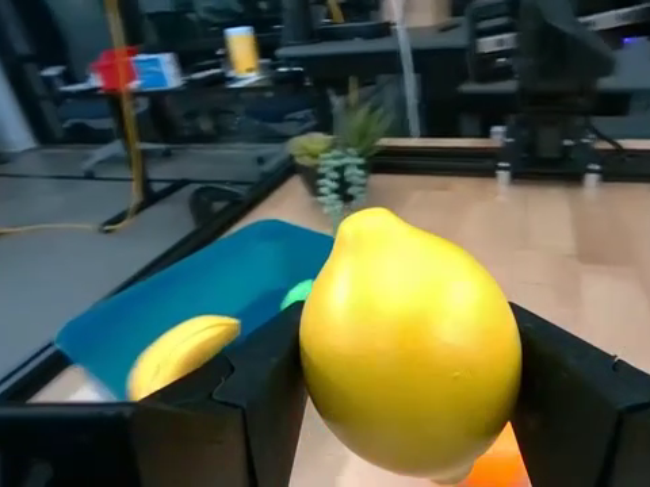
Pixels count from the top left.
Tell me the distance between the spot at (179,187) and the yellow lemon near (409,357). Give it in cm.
338.2 centimeters or so.

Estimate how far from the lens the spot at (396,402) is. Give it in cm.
Its depth is about 6.5 centimeters.

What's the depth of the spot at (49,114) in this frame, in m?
Depth: 3.900 meters.

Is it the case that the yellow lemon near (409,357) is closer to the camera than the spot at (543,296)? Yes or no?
yes

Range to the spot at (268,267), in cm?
Close to 40.7 centimeters.

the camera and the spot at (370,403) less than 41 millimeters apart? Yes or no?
no

